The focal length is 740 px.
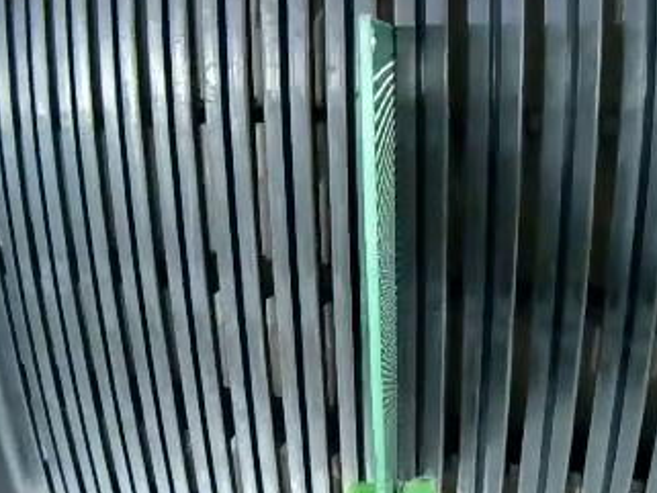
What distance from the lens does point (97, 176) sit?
193 mm

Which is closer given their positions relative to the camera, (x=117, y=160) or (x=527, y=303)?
(x=527, y=303)

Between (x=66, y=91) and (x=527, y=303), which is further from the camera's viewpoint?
(x=66, y=91)

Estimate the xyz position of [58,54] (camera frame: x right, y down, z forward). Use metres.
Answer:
(-0.073, -0.053, 0.188)

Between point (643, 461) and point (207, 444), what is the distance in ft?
0.392

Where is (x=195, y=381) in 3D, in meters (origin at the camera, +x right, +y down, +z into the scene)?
(-0.037, 0.036, 0.199)

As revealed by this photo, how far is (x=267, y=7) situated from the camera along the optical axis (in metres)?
0.164

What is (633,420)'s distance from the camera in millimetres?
156

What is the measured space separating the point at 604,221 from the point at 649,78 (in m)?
0.033

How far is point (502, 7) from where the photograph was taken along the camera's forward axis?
0.475 feet

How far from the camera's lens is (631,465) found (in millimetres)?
158

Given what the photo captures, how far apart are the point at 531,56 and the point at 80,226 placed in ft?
0.414

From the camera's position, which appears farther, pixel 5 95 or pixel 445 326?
pixel 5 95

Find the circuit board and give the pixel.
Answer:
(379,234)

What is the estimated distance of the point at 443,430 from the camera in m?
0.177

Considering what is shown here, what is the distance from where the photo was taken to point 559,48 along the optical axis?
0.467 feet

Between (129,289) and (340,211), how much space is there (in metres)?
0.067

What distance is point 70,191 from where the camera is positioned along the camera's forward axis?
0.648ft
